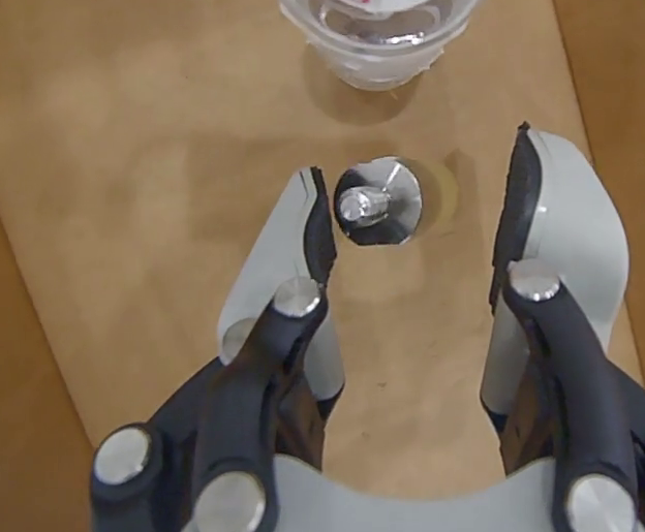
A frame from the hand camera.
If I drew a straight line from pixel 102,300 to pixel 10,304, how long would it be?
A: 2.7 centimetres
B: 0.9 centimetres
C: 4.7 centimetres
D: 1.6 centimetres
A
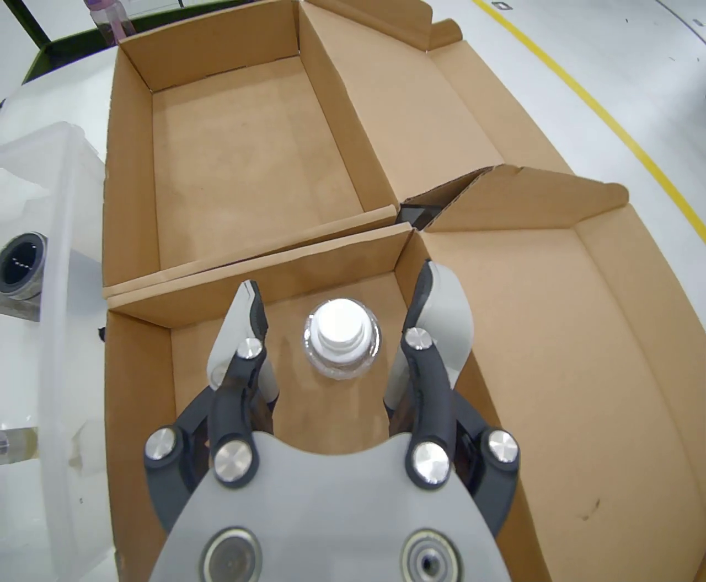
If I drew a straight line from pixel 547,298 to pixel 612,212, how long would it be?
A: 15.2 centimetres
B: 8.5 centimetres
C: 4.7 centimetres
A
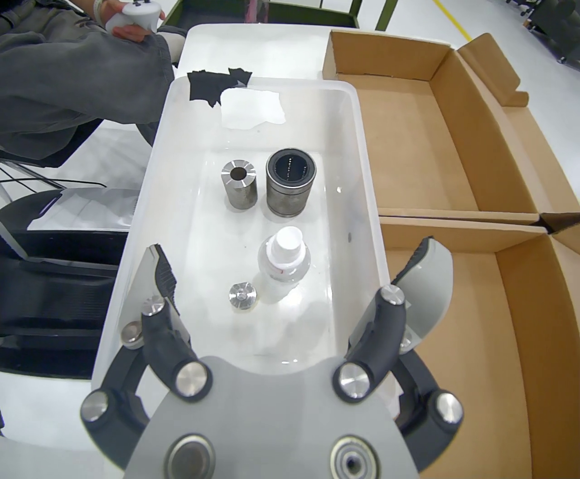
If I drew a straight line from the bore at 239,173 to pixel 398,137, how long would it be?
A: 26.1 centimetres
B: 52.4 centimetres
A
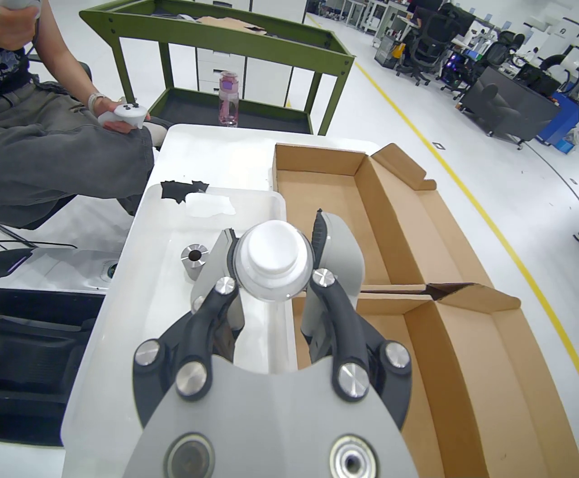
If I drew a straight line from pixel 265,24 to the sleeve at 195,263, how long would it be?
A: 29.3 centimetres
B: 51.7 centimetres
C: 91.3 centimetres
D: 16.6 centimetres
C
